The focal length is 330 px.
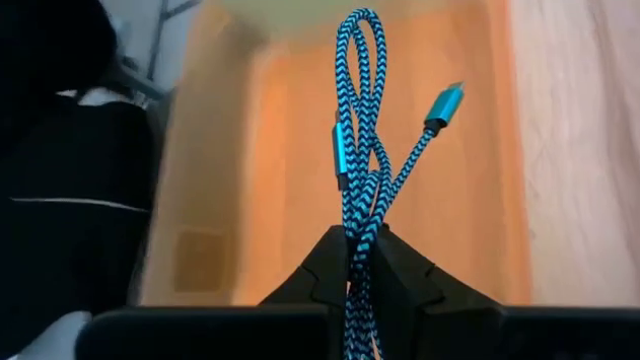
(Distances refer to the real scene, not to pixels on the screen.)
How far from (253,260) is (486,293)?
0.149 m

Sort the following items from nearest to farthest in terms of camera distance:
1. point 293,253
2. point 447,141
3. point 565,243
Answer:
point 565,243 < point 447,141 < point 293,253

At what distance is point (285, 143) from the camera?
242mm

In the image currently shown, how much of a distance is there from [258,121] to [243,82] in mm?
32

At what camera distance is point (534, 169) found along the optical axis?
0.155 meters

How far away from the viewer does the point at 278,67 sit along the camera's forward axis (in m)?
0.264

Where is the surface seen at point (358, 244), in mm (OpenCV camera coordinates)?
(11, 18, 93)

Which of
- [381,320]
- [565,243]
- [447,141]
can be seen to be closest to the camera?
[381,320]

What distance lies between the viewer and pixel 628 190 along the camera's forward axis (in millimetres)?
135

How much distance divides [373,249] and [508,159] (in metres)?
0.113

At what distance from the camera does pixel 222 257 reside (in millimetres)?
230

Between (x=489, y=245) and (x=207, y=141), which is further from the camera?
(x=207, y=141)

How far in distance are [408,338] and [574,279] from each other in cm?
11.9

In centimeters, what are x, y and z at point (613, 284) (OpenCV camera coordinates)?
(12.0, 4.3, 13.1)

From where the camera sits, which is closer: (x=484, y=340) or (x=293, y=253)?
(x=484, y=340)

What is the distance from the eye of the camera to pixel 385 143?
0.199 meters

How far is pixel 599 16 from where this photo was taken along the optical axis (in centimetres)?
15.5

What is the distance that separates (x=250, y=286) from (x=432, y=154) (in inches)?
5.91

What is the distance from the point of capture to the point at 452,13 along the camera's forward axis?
19.5cm

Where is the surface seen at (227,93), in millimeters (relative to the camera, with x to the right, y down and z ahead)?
(-69, -64, 244)

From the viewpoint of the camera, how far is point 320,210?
0.213 meters

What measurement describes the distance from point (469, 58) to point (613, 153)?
0.084 m

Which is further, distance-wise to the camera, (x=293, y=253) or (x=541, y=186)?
(x=293, y=253)
